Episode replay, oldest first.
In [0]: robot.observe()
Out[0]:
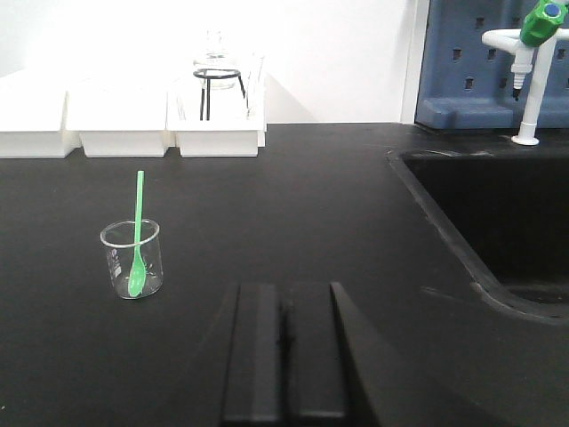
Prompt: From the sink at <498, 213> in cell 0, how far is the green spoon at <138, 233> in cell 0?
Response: 0.672 metres

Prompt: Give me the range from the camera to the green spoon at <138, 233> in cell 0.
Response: 0.401 metres

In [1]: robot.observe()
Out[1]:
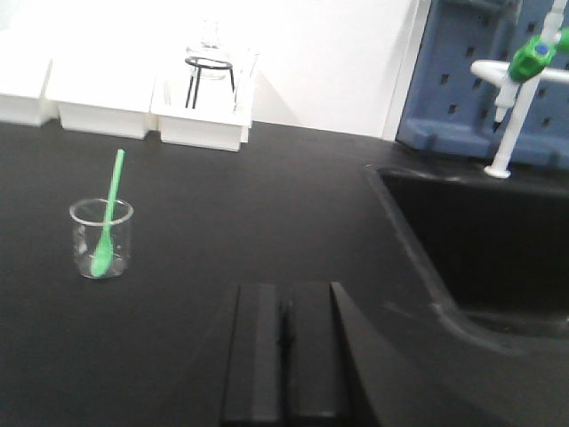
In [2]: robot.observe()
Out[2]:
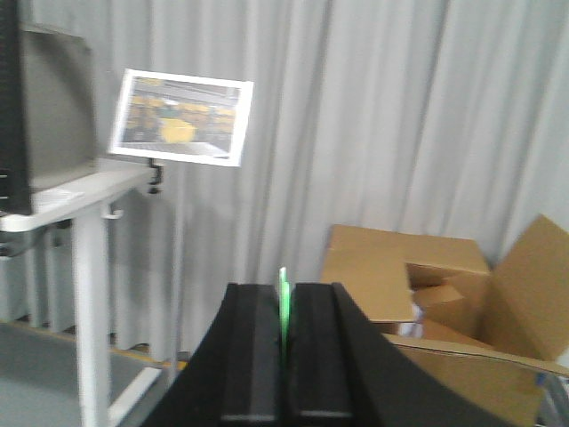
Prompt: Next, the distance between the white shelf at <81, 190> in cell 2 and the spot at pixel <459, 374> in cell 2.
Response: 0.935 metres

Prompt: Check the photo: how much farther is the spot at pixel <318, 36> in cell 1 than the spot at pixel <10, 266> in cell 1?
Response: 0.476 metres

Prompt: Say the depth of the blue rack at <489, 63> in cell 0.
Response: 0.859 metres

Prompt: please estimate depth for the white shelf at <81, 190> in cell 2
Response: 1.036 metres

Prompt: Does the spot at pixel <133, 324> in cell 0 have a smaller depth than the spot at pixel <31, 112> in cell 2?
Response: yes

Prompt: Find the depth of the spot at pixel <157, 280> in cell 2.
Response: 1.627 metres

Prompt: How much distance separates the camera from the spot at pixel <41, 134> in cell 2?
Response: 0.897 metres

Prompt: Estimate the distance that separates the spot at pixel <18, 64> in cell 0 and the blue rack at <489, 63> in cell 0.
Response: 0.921 metres

